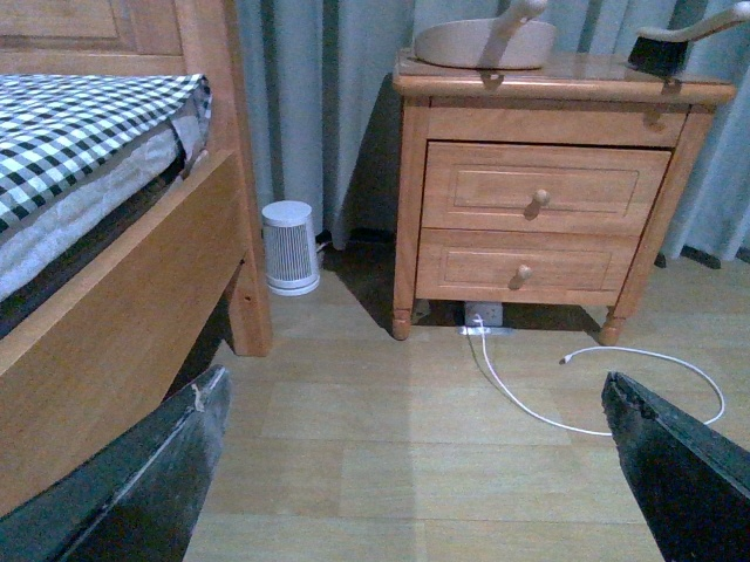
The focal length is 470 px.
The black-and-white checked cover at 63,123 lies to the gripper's left.
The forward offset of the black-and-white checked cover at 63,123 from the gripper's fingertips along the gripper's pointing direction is 33.4 centimeters.
